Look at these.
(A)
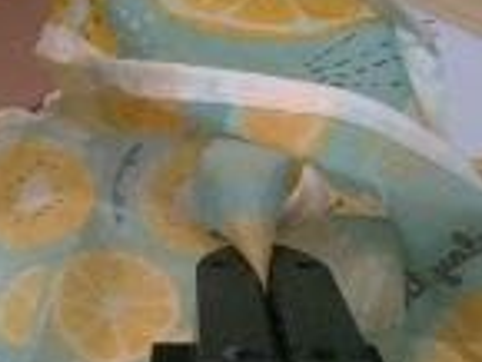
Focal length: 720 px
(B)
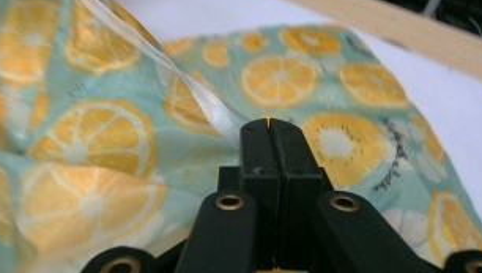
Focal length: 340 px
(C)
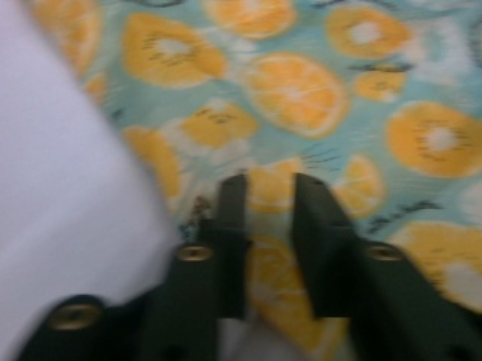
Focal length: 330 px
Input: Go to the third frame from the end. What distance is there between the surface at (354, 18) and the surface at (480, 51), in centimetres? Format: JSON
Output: {"result_cm": 24.2}
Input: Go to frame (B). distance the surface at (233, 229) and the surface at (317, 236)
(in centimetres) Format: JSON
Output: {"result_cm": 1.8}
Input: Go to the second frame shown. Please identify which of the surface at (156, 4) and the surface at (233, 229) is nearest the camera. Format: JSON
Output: {"result": "surface at (233, 229)"}
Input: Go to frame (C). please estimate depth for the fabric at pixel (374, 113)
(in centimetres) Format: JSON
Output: {"result_cm": 14.7}
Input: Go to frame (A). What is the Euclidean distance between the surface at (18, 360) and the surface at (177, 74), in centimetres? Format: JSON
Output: {"result_cm": 12.3}
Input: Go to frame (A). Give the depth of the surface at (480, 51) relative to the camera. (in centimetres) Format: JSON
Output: {"result_cm": 38.3}
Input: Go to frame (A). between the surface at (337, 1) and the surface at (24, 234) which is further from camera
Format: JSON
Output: {"result": "surface at (24, 234)"}
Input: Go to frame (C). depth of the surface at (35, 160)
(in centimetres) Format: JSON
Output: {"result_cm": 12.4}
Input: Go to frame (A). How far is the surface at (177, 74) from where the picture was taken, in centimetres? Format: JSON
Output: {"result_cm": 15.8}
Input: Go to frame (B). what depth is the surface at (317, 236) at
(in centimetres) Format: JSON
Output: {"result_cm": 7.0}
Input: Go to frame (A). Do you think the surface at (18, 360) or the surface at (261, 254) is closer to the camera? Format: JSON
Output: {"result": "surface at (261, 254)"}
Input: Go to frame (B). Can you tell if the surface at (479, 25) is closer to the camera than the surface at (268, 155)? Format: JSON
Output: {"result": false}
